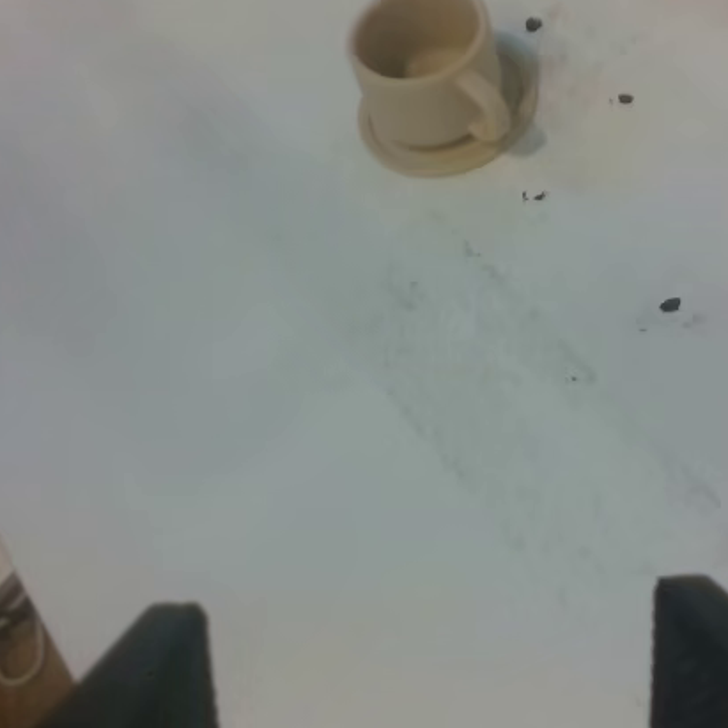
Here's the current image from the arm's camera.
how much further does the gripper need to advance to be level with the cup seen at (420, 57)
34.6 cm.
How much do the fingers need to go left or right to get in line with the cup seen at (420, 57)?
Right 2.2 cm.
